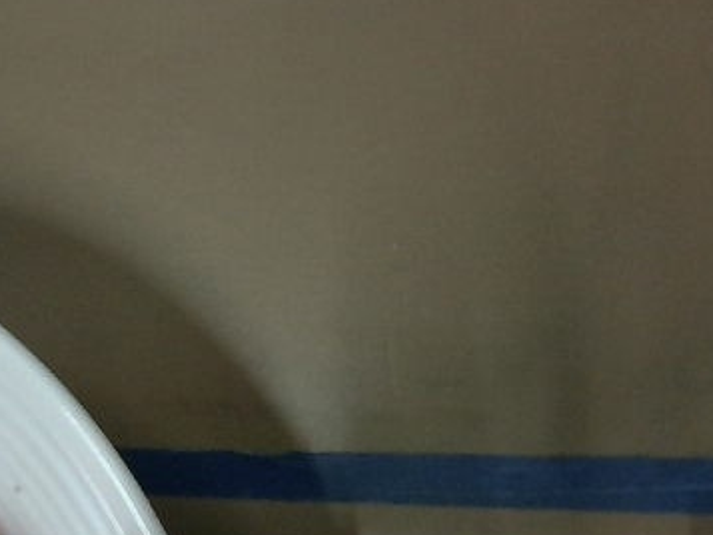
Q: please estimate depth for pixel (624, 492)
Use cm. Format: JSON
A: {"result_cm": 16.7}
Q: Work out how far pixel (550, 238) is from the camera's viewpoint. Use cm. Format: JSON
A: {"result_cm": 17.0}
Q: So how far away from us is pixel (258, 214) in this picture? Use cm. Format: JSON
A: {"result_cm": 18.1}
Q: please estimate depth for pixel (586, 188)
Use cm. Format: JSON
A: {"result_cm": 16.9}
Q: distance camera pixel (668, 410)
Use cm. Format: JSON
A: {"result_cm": 16.6}
